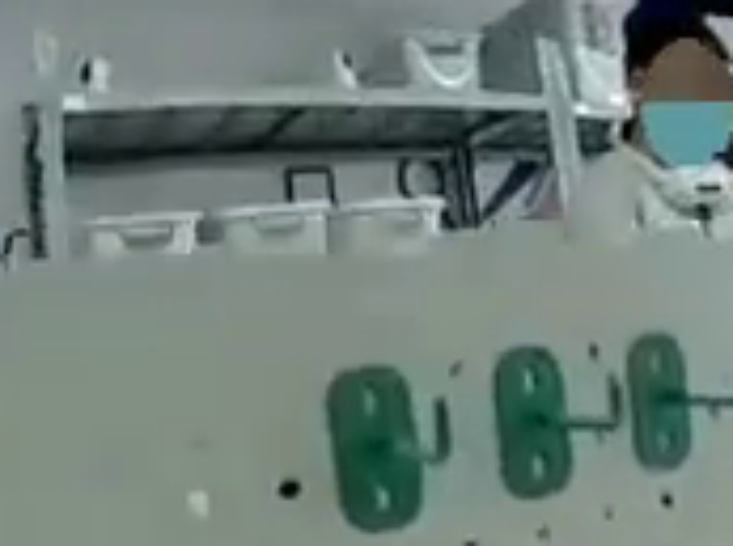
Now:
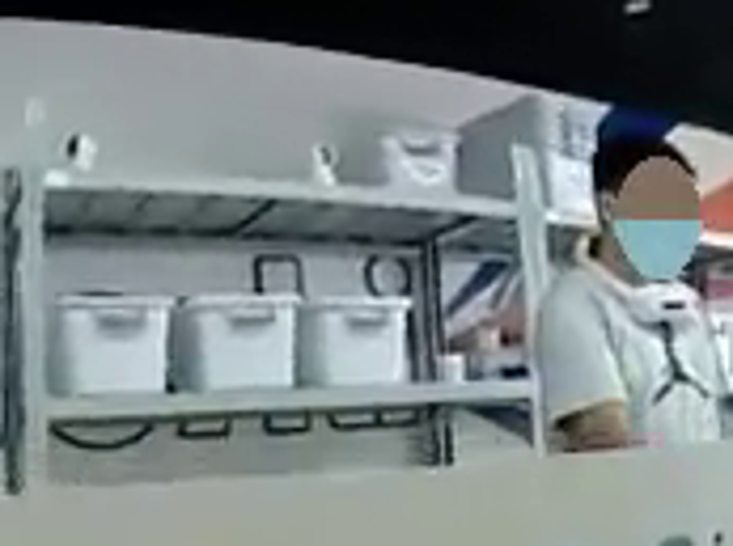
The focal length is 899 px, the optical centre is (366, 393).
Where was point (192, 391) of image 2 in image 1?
hidden
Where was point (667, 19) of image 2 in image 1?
out of view
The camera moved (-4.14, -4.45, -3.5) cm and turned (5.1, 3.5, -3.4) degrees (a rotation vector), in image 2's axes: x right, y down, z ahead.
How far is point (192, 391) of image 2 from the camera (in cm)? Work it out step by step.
Same point in image 1: hidden, so can't triangulate
Estimated depth ≈ 232.0 cm
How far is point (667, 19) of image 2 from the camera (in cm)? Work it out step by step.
Same point in image 1: out of view, so can't triangulate
Estimated depth ≈ 309.0 cm
